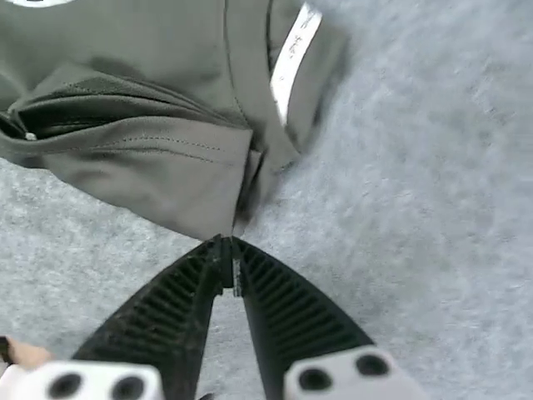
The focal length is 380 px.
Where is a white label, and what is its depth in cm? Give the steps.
Position in the image: (304, 29)
Edge pixels: (278, 58), (299, 65)
Span in pixels = √((299 − 278)² + (65 − 58)²) = 22 px
Physical span ≈ 1.1 cm
Distance from the camera = focal length × physical span ÷ span in pixels = 380 × 1.1 ÷ 22 = 19.0 cm
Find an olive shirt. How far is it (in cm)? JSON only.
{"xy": [143, 100], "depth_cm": 18.1}
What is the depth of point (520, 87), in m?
0.20
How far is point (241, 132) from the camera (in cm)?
18.9
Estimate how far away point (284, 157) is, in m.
0.21
